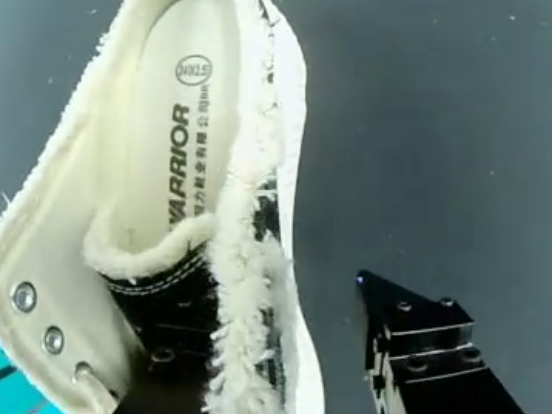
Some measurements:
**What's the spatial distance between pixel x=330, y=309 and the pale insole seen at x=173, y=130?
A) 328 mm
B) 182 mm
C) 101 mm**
C

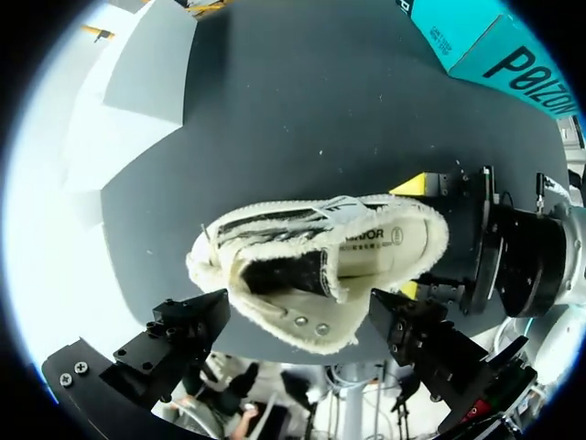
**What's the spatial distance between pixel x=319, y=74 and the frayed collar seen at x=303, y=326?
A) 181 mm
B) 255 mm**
B

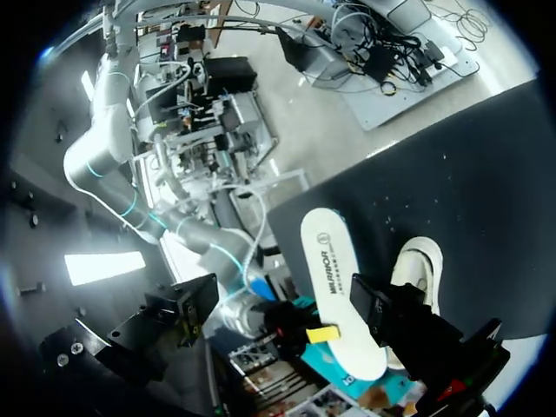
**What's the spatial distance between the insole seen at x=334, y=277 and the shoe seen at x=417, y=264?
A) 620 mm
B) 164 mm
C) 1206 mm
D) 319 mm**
B

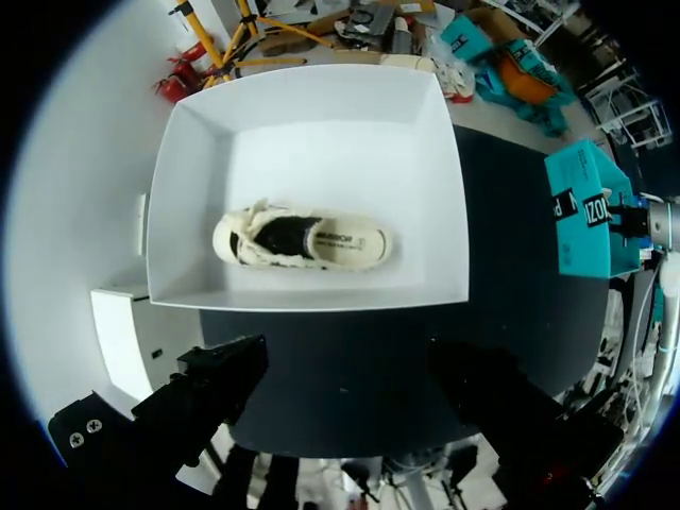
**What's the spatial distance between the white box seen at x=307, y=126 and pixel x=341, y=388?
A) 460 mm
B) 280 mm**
A

